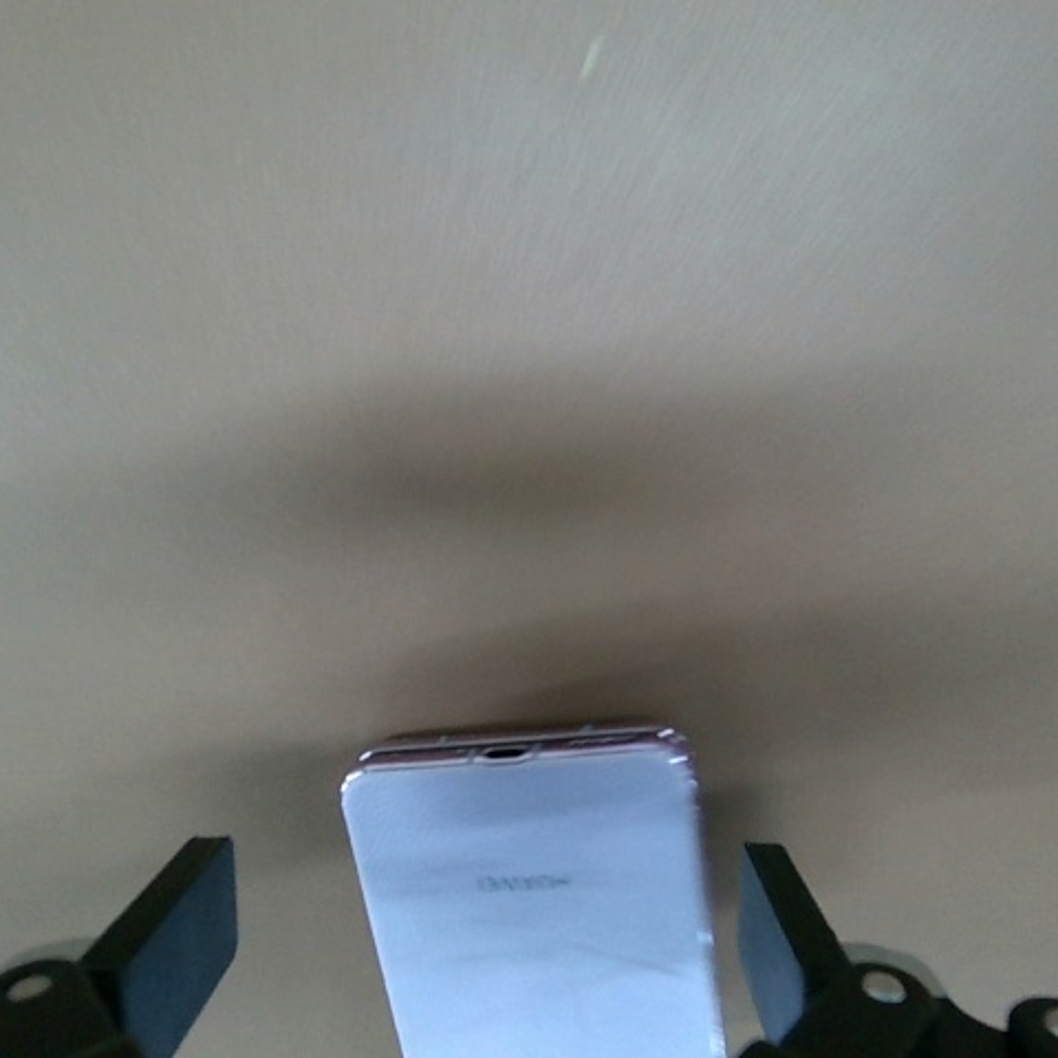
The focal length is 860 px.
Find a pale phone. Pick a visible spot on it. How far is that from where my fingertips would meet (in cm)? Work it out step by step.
Where the fingertips would meet: pixel (488, 861), depth ≈ 16.4 cm
Pale phone: pixel (532, 871), depth ≈ 17.8 cm
Forward = object depth − fingertip depth = 17.8 − 16.4 = 1.4 cm
Right of the fingertips ≈ 0.8 cm
Down from the fingertips ≈ 0.7 cm
Distance = √(forward² + right² + down²) = √(1.4² + 0.8² + 0.7²) = 1.8 cm
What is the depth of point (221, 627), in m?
0.185
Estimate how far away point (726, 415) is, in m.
0.167
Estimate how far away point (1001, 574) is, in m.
0.171
